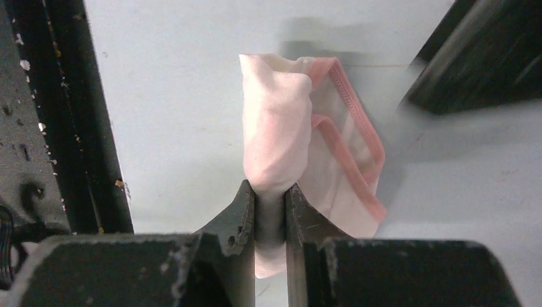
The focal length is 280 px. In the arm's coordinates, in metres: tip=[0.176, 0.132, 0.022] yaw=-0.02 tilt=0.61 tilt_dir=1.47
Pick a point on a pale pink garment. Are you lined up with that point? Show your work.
Pale pink garment: pixel (330, 133)
Where the gripper would land if it went straight down: (271, 177)
Error right in the picture: about 0.032 m
Error up in the picture: about 0.027 m
Picture right, in the arm's axes = (cos(yaw), sin(yaw)) = (cos(-0.02), sin(-0.02)) = (1.000, -0.020)
Picture up, in the arm's axes = (-sin(yaw), cos(yaw)) = (0.020, 1.000)
Move = error right * picture right + error up * picture up = 0.032 * (1.000, -0.020) + 0.027 * (0.020, 1.000) = (0.033, 0.026) m
Goal = tip + move = (0.176, 0.132) + (0.033, 0.026) = (0.209, 0.158) m
Length of the move = sqrt(0.033^2 + 0.026^2) = 0.042 m
Lined up (within 0.02 m)? 0.042 >= 0.02, so no
